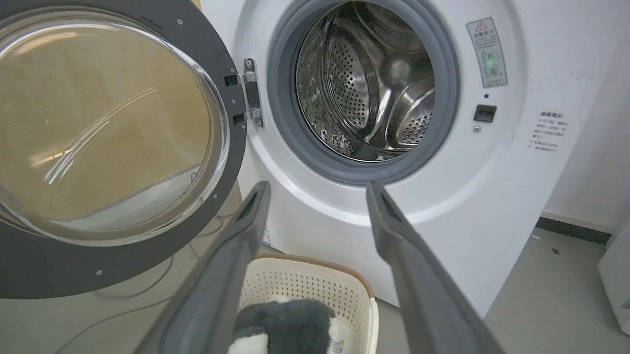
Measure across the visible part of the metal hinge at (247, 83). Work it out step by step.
Real size ≈ 12.6 cm
Opposite edges: (244, 60), (253, 122)
Size in the image = √((253 - 244)² + (122 - 60)²) = 63 px
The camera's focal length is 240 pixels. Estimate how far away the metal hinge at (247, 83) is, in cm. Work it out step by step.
Distance from the camera = focal length · real size / size in the image = 240 · 12.6 / 63 = 48.0 cm
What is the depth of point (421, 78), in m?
0.657
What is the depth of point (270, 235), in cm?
68.6
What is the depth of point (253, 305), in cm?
51.3
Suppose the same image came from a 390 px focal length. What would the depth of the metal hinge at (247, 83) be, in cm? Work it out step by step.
Distance from the camera = focal length · real size / size in the image = 390 · 12.6 / 63 = 78.0 cm
